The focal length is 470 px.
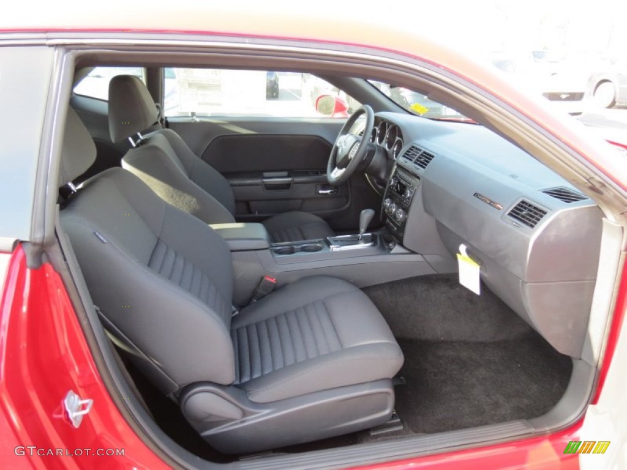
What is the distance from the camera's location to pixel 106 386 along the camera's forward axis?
968 millimetres

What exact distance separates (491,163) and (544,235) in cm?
51

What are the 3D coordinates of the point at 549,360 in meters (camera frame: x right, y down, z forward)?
(1.03, 0.54, 2.04)

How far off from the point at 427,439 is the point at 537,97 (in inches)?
35.2

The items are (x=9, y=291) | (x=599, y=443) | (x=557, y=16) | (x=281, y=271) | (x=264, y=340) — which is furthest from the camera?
(x=557, y=16)

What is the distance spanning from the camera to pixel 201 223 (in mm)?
1799

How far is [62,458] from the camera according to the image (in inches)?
32.9

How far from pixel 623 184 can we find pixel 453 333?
129 cm

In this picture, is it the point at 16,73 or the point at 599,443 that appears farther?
the point at 599,443

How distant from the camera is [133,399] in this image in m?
1.07

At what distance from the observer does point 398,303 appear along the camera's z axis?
2203 millimetres

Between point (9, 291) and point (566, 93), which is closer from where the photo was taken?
point (9, 291)

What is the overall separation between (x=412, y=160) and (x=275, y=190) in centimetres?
133

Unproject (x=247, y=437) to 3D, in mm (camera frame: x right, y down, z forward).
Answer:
(-191, 583, 1345)

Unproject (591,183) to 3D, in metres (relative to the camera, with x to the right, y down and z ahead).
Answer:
(0.63, -0.12, 1.06)

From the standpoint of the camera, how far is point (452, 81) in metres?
0.97

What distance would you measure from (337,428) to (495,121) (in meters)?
0.98

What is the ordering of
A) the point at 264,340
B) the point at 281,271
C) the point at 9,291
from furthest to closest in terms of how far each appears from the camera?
the point at 281,271 → the point at 264,340 → the point at 9,291

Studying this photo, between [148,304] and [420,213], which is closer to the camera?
[148,304]

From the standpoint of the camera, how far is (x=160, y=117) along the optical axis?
309cm

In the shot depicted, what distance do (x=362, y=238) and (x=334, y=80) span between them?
4.01 ft

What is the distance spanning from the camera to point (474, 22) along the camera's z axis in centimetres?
502

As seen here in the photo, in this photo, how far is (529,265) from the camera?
136 cm
